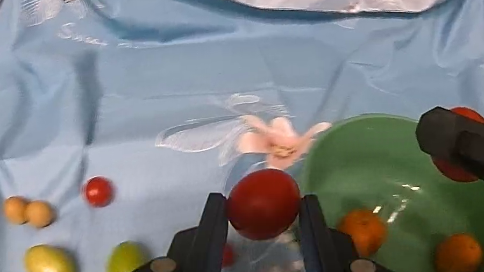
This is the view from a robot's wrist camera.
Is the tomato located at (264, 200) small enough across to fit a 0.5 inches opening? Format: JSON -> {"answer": false}
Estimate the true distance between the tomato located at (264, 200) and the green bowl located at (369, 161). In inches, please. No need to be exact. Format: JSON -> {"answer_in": 9}
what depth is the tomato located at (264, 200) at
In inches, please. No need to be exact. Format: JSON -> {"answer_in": 4}
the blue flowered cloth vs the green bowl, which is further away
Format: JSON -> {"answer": "blue flowered cloth"}
